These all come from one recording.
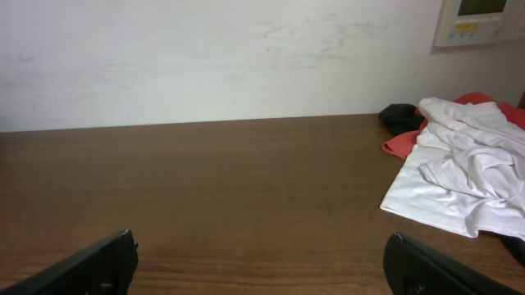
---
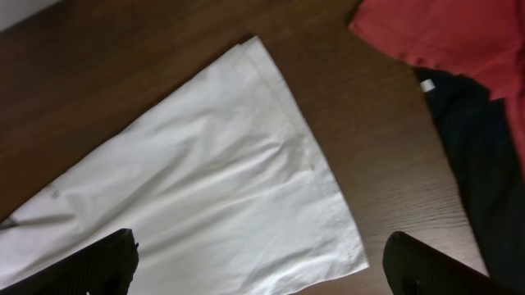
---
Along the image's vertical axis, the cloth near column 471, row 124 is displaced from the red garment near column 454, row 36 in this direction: down.
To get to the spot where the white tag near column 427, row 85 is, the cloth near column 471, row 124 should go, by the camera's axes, 44 millimeters to the left, 43 millimeters up and 4 millimeters forward.
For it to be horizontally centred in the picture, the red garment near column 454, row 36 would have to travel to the left.
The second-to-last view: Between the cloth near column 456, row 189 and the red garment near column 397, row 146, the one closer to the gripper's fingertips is the cloth.
